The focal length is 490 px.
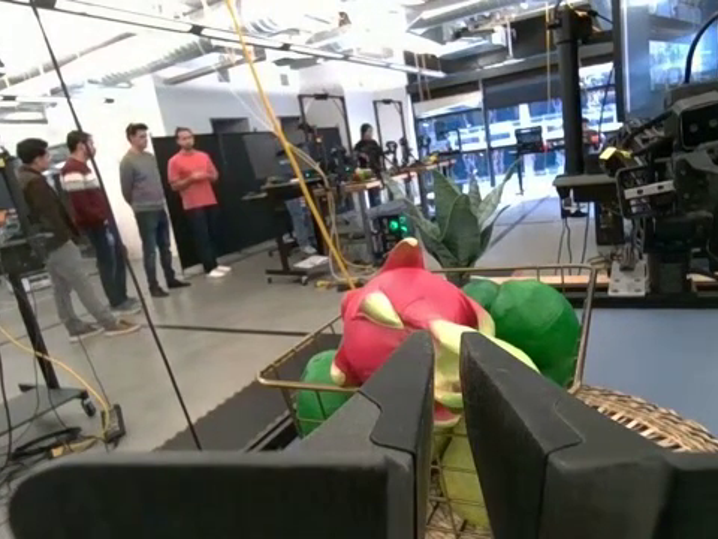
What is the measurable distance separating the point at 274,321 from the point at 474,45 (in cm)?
360.3

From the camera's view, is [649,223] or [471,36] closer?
[649,223]

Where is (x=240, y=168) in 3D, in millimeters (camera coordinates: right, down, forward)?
(-1268, -1089, 5364)

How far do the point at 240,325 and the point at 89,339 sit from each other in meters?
1.320

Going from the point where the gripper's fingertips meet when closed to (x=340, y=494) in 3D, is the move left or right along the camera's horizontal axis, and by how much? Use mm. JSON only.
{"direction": "left", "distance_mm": 21}

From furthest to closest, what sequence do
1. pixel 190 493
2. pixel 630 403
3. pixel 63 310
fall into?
pixel 63 310
pixel 630 403
pixel 190 493

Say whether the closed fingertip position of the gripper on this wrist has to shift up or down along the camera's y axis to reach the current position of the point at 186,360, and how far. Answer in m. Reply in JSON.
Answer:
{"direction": "down", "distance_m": 0.564}

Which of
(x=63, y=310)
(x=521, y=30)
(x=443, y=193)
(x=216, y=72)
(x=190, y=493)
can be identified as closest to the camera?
(x=190, y=493)

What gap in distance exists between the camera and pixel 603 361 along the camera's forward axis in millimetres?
531

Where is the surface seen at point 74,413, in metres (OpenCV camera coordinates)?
(-1.508, 0.769, 2.685)

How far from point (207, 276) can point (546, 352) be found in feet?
17.173

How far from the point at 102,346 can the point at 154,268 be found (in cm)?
102.0

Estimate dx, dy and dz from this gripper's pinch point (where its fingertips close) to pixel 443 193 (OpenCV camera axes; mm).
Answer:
(88, -115, 498)

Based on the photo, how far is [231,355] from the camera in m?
3.145

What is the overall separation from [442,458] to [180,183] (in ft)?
16.107

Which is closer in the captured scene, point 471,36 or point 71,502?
point 71,502

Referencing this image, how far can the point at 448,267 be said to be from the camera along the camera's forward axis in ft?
2.113

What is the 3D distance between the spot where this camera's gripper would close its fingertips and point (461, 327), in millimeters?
142

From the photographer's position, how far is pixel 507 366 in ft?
0.273

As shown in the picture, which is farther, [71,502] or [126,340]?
[126,340]

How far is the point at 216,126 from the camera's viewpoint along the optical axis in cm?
555.2

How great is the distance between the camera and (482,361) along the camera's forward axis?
0.282ft

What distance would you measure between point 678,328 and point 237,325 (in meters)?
3.425

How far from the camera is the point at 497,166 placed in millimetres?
5017

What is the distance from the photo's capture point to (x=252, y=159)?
5437 millimetres

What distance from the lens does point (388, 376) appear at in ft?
0.266

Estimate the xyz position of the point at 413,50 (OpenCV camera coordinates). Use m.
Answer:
(0.597, -2.358, 5.192)
